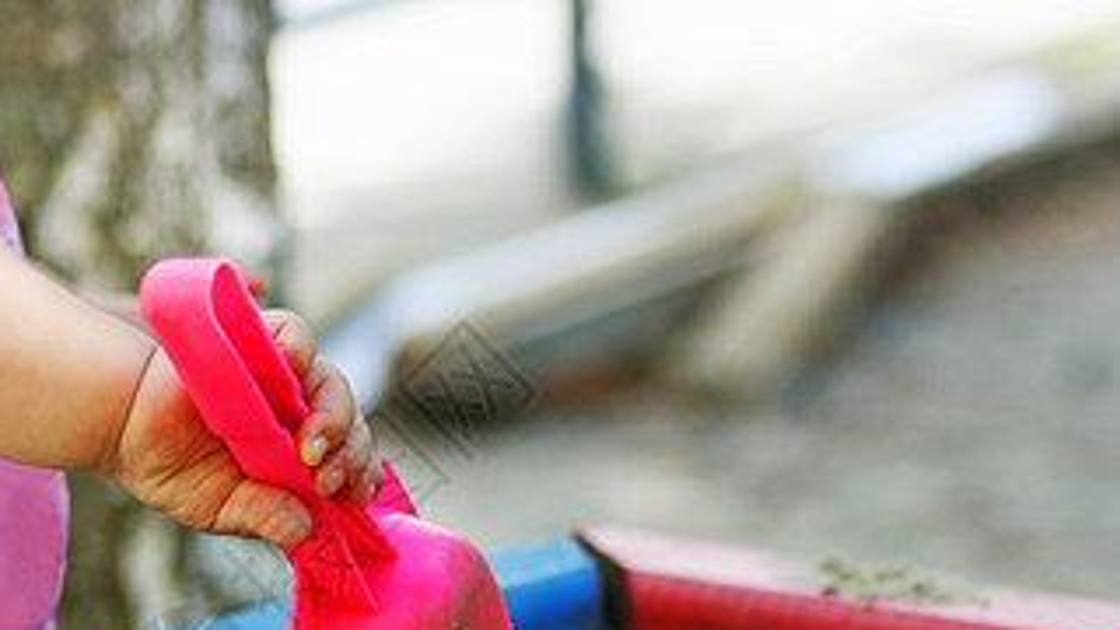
The shovel handle located at (257, 411) to the pink plastic shovel located at (351, 582), how far? Use centimeters. Digits only.

8.5

Guess how far the shovel handle is from the lens. Use centimeters. Digits only.

81.1

What's the depth to the pink plastic shovel? Use centimeters. Digits only.

87.5

Which has more distance from the camera: the surface at (957, 617) or the surface at (162, 484)?

surface at (957, 617)

i need the depth for the surface at (848, 589)
Use centimeters. Digits only.

110.9

Could you estimate how far the surface at (61, 393) is from the camera? Use centimeters. Digits only.

81.4

